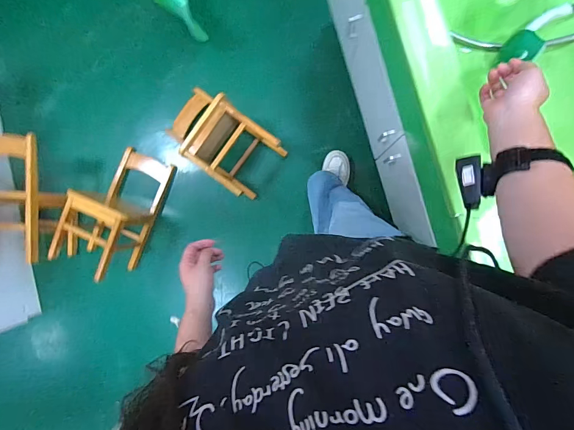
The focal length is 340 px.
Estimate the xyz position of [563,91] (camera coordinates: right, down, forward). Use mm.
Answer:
(609, -275, 809)

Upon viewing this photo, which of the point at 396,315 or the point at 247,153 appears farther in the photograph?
the point at 247,153

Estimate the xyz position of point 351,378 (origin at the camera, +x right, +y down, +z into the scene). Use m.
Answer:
(0.036, 0.092, 0.197)

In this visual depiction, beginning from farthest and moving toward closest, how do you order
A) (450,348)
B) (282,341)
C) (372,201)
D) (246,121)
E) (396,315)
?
(372,201) → (246,121) → (282,341) → (396,315) → (450,348)

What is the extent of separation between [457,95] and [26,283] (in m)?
1.93

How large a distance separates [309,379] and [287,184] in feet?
4.62

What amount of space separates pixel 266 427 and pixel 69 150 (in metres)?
1.95

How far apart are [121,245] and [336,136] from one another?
3.732ft

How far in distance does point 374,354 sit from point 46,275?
6.322 feet

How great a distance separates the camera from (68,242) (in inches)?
61.45

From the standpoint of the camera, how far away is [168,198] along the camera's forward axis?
1.57 metres

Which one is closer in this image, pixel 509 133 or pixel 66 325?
pixel 509 133

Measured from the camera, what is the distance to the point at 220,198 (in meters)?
1.62

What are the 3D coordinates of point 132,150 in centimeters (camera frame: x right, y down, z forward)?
(-73.6, -30.8, 157.4)

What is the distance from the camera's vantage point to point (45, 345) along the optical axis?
1635 millimetres

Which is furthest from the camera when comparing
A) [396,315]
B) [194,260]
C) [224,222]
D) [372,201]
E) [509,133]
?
[224,222]

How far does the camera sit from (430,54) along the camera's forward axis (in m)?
0.62

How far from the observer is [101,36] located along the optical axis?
163.7 cm

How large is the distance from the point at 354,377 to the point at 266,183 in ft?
4.68

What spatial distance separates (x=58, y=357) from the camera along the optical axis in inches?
66.33

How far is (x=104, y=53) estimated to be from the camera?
1.66 m

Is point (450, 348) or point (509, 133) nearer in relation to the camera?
point (450, 348)

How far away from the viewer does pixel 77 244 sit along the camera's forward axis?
1.60 metres
